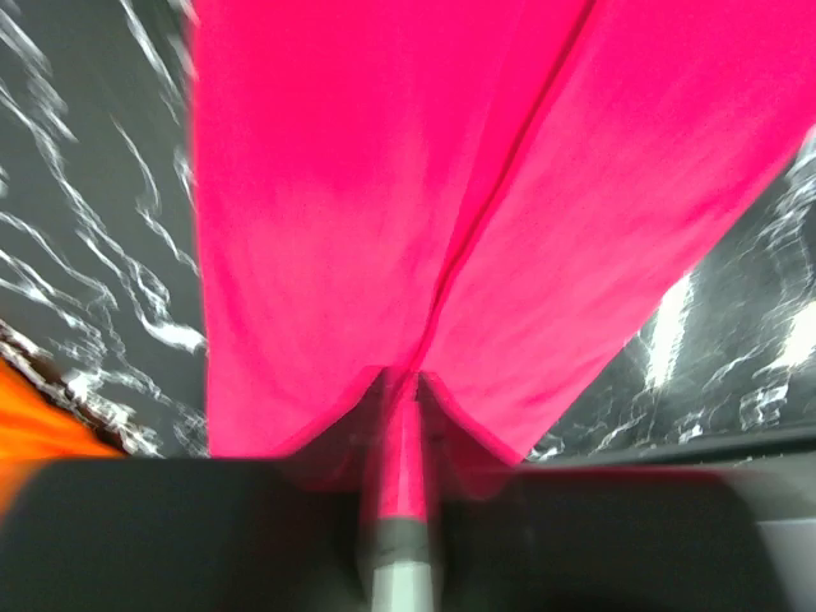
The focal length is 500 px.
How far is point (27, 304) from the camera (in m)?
0.256
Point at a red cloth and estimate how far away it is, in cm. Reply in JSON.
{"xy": [460, 190], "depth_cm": 21.5}
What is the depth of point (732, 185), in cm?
21.6
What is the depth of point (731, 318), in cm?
27.5
